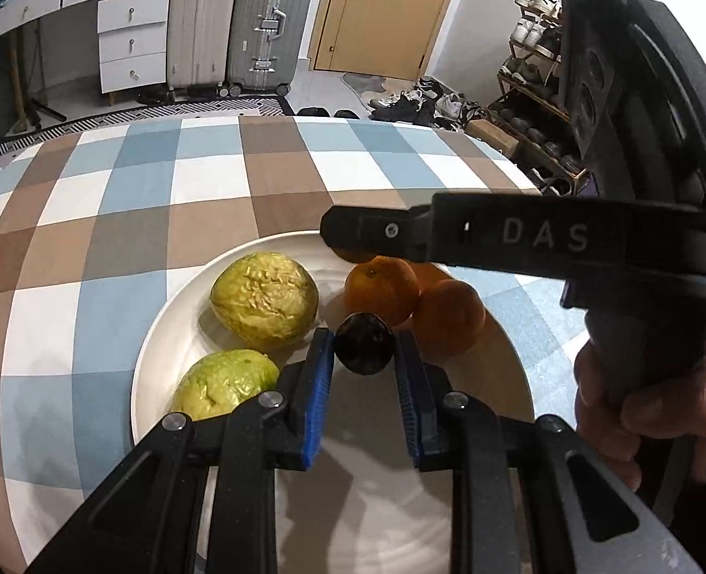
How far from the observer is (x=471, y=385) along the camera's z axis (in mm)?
174

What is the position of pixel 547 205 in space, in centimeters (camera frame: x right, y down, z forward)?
(4.2, -1.7, 5.8)

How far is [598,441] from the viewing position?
0.08 meters

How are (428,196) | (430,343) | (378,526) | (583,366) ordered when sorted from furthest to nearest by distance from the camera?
1. (428,196)
2. (430,343)
3. (378,526)
4. (583,366)

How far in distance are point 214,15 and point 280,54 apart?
0.40 metres

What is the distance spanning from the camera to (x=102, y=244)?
0.573 ft

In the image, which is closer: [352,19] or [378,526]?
[378,526]

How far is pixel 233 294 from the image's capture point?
131 millimetres

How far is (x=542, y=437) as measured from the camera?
6.4cm

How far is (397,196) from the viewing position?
0.28 m

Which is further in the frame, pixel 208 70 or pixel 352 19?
pixel 352 19

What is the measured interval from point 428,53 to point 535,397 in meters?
2.61

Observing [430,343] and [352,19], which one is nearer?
[430,343]

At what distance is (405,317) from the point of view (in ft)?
0.56

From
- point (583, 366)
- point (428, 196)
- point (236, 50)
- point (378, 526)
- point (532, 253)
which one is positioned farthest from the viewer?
point (236, 50)

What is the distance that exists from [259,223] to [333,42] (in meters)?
2.14

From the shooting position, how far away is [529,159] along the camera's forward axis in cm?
137.2

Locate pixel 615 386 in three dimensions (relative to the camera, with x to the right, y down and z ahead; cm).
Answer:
(9.0, 3.8, 8.0)

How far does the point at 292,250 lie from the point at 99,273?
0.14 metres

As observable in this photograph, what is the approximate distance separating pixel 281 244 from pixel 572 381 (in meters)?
0.23

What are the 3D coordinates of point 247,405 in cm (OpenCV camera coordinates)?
(-2.9, 3.3, 8.1)

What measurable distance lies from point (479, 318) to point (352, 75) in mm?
2292

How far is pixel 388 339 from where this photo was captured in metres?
0.12
